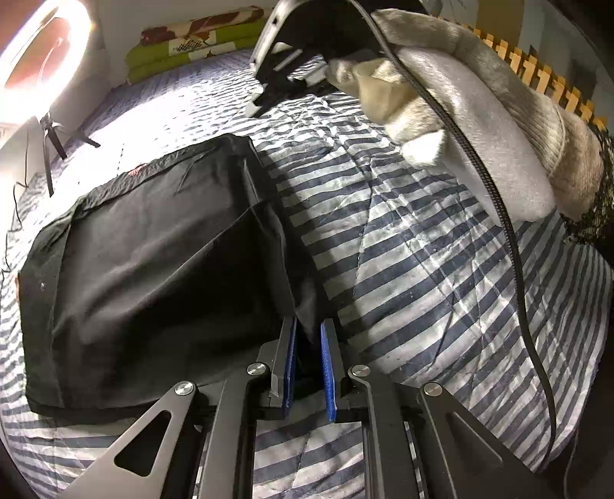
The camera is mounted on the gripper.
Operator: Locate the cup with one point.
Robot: Not visible
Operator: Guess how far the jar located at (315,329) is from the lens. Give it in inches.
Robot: No jar in view
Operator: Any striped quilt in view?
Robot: Yes
